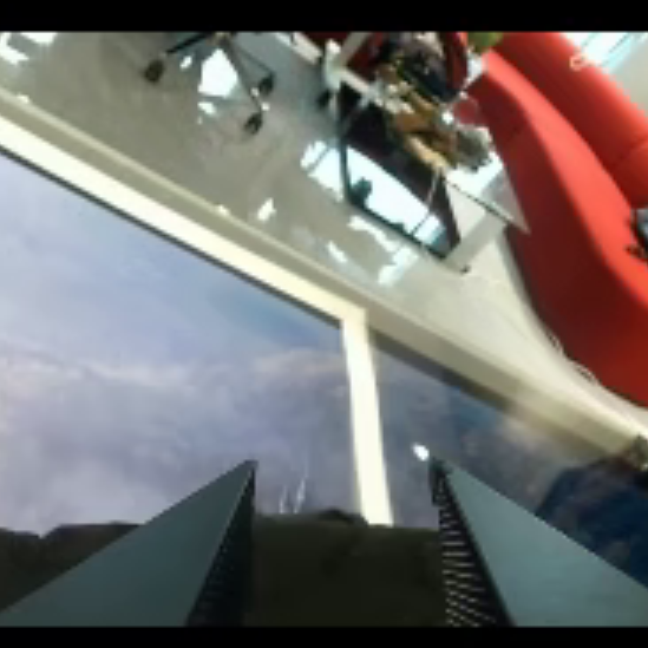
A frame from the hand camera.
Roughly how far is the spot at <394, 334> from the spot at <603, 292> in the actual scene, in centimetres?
210.7 centimetres or so.
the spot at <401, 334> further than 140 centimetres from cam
no
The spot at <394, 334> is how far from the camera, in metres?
Maybe 1.109 metres.
